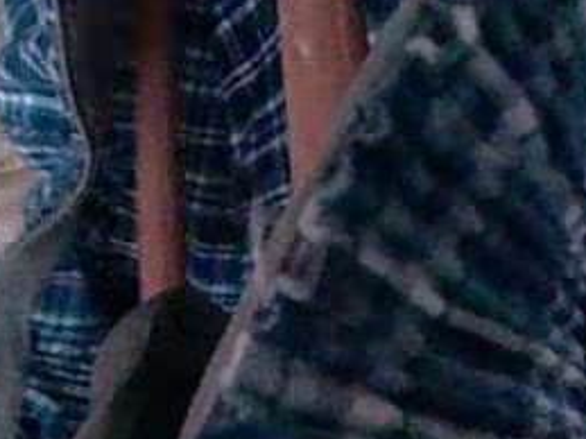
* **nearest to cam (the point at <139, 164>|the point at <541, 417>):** The point at <541, 417>
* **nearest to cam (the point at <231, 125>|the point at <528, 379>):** The point at <528, 379>
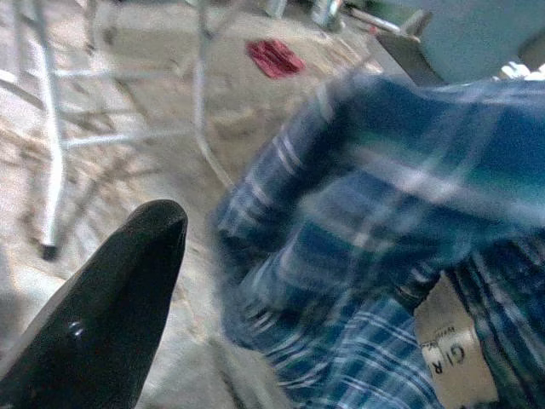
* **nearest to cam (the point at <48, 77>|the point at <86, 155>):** The point at <48, 77>
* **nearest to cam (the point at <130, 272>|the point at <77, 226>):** The point at <130, 272>
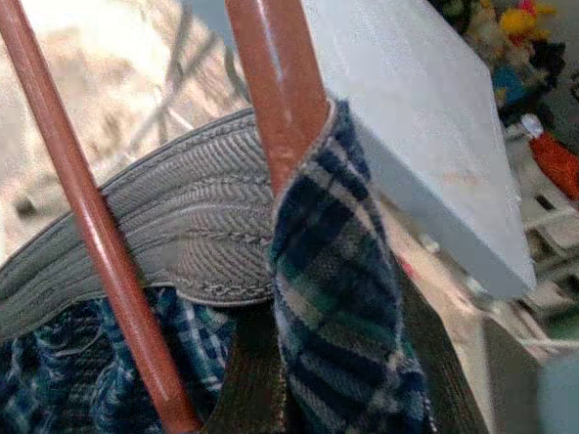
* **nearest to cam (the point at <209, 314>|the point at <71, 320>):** The point at <209, 314>
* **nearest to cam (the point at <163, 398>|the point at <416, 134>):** The point at <163, 398>
